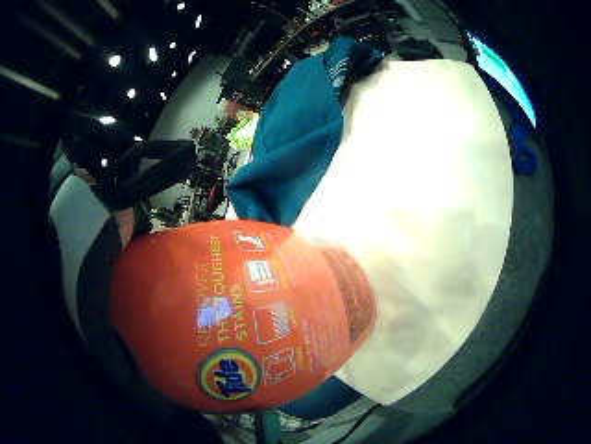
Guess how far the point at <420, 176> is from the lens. Roughly 9.2 cm from the viewpoint.
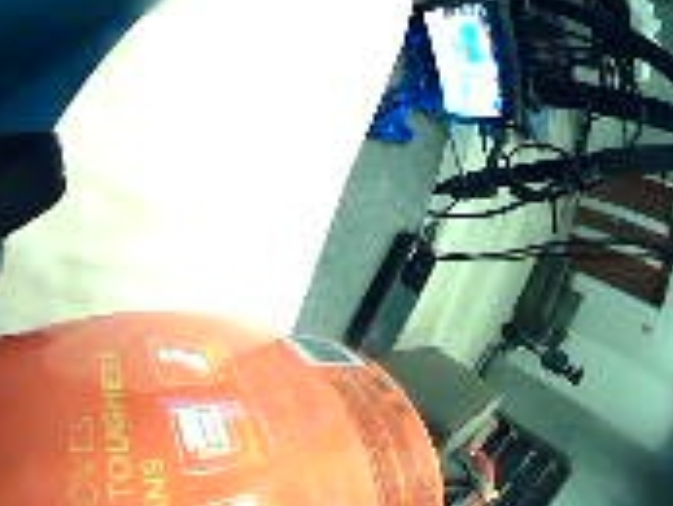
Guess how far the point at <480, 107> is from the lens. Roughly 26.5 cm from the viewpoint.
